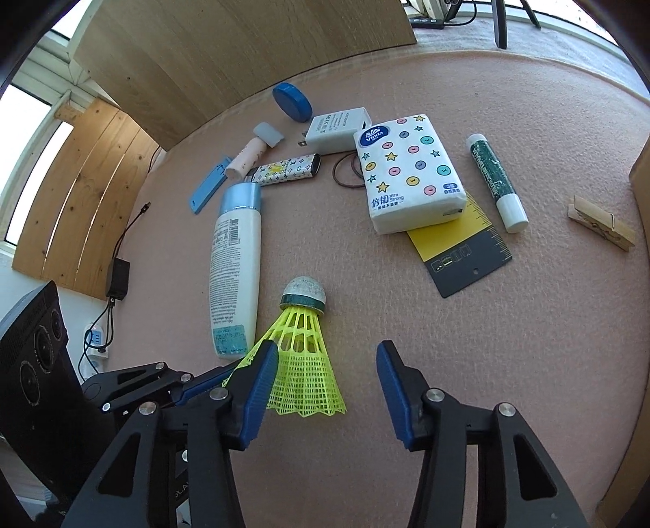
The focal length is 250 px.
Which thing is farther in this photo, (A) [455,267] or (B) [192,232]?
(B) [192,232]

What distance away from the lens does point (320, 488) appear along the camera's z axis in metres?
0.126

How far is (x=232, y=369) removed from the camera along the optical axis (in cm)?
13.2

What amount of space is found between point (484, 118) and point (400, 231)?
12.8 cm

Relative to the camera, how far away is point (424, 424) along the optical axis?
66 mm

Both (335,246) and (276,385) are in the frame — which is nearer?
(276,385)

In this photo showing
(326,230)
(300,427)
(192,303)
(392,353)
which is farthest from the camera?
(192,303)

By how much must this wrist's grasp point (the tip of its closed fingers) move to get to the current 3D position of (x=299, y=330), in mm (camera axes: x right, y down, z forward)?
(-16, -10, 5)

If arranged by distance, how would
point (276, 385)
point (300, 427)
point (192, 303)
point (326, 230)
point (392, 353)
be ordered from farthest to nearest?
point (192, 303)
point (326, 230)
point (300, 427)
point (276, 385)
point (392, 353)

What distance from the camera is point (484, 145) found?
0.119 m

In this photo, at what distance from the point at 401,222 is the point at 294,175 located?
0.350ft

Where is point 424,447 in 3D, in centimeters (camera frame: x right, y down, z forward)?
(3.1, 5.2, 6.2)

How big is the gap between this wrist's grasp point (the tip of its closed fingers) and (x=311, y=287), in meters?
0.038

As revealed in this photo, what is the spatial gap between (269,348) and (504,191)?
0.498 ft

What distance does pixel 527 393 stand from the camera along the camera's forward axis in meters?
0.091

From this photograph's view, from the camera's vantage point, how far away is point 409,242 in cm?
14.5

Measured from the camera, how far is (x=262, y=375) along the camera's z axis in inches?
3.63

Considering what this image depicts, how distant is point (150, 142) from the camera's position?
45.9 cm

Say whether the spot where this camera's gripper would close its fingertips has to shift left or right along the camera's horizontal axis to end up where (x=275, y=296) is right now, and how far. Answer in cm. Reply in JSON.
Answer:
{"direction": "left", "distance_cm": 3.8}

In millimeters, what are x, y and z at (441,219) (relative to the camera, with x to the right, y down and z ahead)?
(64, -35, 127)

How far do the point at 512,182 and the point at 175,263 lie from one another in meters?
0.338

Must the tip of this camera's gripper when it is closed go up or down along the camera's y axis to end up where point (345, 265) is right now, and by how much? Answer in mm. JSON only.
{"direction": "up", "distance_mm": 47}

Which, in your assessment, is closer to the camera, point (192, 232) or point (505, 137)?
point (505, 137)

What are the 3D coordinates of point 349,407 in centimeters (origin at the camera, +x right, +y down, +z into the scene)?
(1.4, 7.4, 13.5)

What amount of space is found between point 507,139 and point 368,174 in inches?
4.58

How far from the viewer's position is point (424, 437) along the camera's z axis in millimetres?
62

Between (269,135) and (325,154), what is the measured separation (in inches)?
2.87
